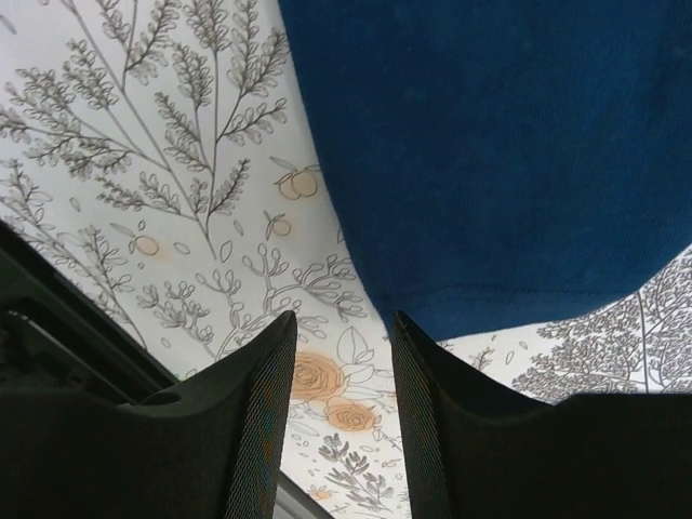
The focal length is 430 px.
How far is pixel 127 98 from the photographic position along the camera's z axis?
0.418ft

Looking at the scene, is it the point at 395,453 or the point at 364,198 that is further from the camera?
the point at 395,453

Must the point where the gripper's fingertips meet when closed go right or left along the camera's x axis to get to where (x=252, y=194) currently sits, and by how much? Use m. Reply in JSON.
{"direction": "left", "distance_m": 0.031}

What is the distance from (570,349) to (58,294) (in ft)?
0.74

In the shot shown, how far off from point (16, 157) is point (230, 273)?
81 millimetres

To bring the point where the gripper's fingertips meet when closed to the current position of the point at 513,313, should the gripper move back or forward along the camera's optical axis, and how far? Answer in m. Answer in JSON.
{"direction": "forward", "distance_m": 0.021}

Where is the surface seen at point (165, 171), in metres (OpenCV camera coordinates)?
(-0.061, -0.031, 0.142)

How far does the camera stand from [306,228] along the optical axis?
6.03 inches

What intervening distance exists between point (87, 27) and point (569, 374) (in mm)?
224

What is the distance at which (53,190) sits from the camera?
0.15 meters

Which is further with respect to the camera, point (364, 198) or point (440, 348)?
point (364, 198)

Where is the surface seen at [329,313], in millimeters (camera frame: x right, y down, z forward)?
(-7, 21, 180)

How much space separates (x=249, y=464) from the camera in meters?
0.08

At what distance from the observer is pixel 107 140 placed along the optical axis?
13.6cm

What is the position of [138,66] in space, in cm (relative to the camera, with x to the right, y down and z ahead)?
(-6.0, -5.7, 12.1)

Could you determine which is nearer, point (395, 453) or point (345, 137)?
point (345, 137)

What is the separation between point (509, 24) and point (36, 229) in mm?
177

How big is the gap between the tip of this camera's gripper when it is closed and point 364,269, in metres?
0.02

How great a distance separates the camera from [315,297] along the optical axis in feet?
0.57

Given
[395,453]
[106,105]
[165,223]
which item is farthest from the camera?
[395,453]

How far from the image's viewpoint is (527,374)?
19.7 centimetres

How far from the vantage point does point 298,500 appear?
303mm

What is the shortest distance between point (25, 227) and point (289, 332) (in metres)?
0.12

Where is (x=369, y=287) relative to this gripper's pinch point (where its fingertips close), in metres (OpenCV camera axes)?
(0.010, -0.010, 0.019)

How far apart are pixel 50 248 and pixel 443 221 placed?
153mm

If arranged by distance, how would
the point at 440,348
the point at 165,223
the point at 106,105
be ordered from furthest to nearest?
1. the point at 165,223
2. the point at 106,105
3. the point at 440,348

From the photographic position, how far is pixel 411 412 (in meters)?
0.10
